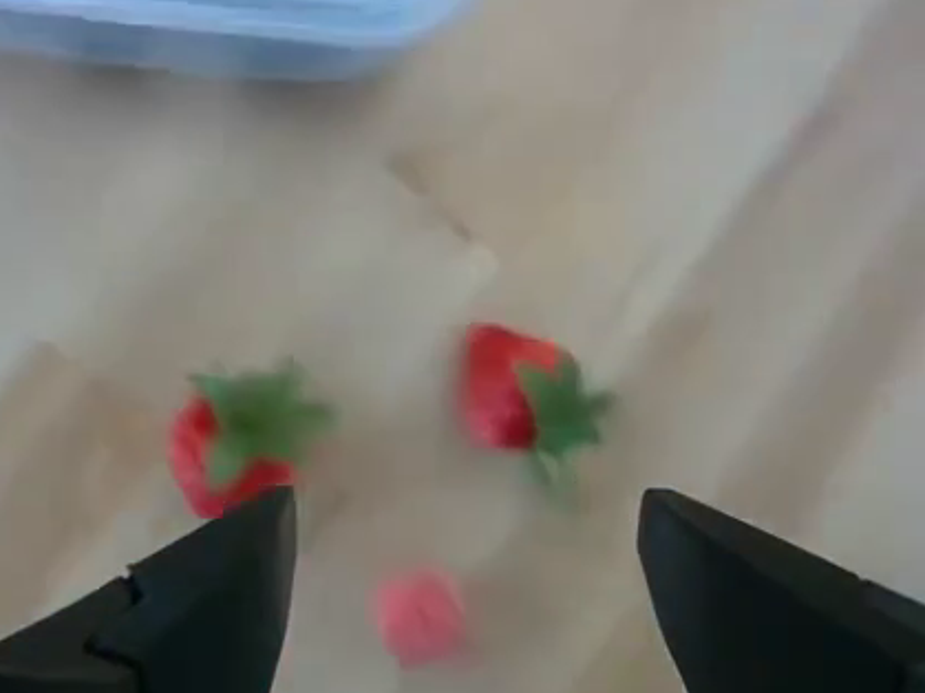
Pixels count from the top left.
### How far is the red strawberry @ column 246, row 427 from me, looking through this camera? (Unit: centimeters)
~18.0 centimeters

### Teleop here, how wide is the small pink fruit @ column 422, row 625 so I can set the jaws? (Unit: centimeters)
~2.3 centimeters

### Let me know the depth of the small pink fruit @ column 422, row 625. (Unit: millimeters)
~196 millimeters

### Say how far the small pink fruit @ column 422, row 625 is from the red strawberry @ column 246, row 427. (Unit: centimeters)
~7.3 centimeters

